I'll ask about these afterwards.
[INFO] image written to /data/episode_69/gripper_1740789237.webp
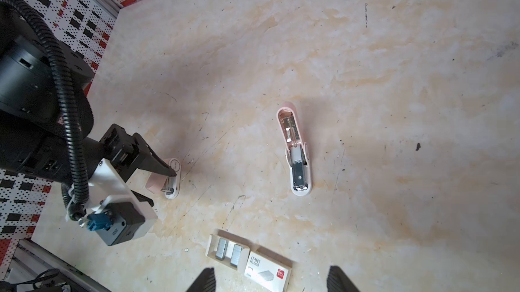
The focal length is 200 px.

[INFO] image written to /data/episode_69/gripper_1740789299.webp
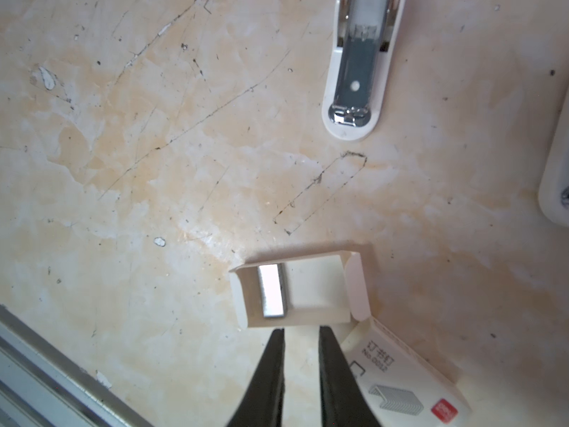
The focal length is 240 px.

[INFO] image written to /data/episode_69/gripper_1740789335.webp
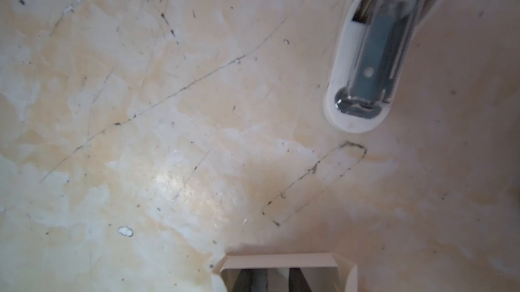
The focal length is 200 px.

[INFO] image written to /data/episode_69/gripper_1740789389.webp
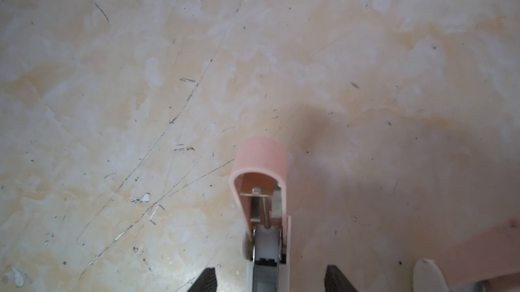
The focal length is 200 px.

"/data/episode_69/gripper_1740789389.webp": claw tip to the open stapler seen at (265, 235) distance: 0.024 m
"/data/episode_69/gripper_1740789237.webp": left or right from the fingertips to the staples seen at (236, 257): Left
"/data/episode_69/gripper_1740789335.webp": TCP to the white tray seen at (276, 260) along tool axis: 0.006 m
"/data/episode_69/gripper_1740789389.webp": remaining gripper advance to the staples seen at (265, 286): 0.012 m
